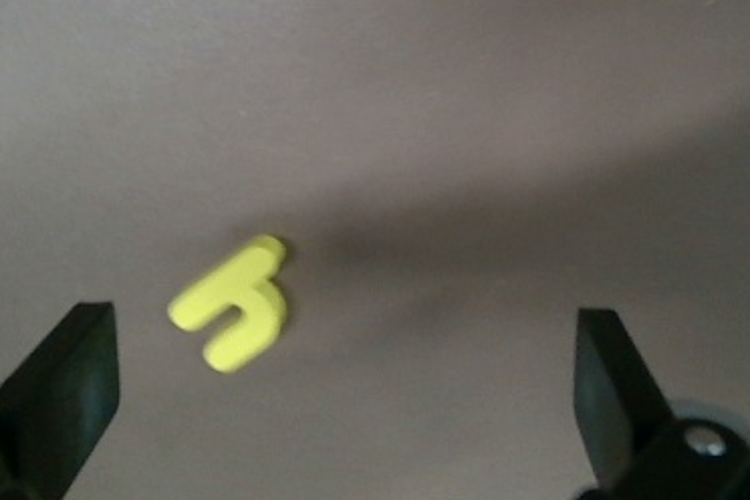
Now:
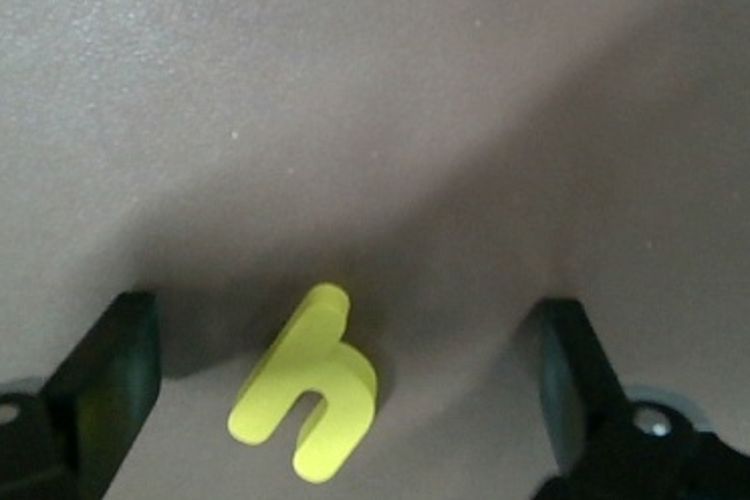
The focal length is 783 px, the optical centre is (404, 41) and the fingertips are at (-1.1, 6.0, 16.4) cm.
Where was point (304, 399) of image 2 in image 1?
[229, 310]
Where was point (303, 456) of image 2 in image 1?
[217, 352]
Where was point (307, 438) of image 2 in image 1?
[224, 339]
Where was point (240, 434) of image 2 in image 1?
[177, 320]
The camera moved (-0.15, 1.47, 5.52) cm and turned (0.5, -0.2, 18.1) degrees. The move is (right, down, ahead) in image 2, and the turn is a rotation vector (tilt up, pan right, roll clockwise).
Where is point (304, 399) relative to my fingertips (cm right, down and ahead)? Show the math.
Match in image 1: (229, 310)
Lens distortion: small
Without the rotation = (229, 310) rotated by (-0.5, 0.2, -18.1) degrees = (325, 358)
Shift in y = 358 - 399 = -41 px
Pixels from centre = 358 - 41 = 317 px
Depth = (focal length * move down - pixels from centre * move ahead) / shift = (783 * 1.47 - 317 * 5.52) / (-41) = (1151.01 - 1749.84) / (-41) = -598.83 / (-41) = 14.6 cm
Right of the camera = (x - centre x) * depth / focal length = (304 - 404) * 14.6 / 783 = -1.9 cm
Down from the camera = (y - centre y) * depth / focal length = (399 - 41) * 14.6 / 783 = 6.7 cm
From the fingertips = (right, down, depth) - fingertips = (-1.9, 6.7, 14.6) - (-1.1, 6.0, 16.4) = (-0.8, 0.7, -1.8) cm
Between the fingers? yes
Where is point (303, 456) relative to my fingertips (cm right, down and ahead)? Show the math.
Match in image 1: (217, 352)
Lens distortion: small
Without the rotation = (217, 352) rotated by (-0.5, 0.2, -18.1) degrees = (326, 402)
Shift in y = 402 - 456 = -54 px
Pixels from centre = 402 - 41 = 361 px
Depth = (focal length * move down - pixels from centre * move ahead) / shift = (783 * 1.47 - 361 * 5.52) / (-54) = (1151.01 - 1992.72) / (-54) = -841.71 / (-54) = 15.6 cm
Right of the camera = (x - centre x) * depth / focal length = (303 - 404) * 15.6 / 783 = -2.0 cm
Down from the camera = (y - centre y) * depth / focal length = (456 - 41) * 15.6 / 783 = 8.3 cm
From the fingertips = (right, down, depth) - fingertips = (-2.0, 8.3, 15.6) - (-1.1, 6.0, 16.4) = (-0.9, 2.3, -0.8) cm
Between the fingers? no
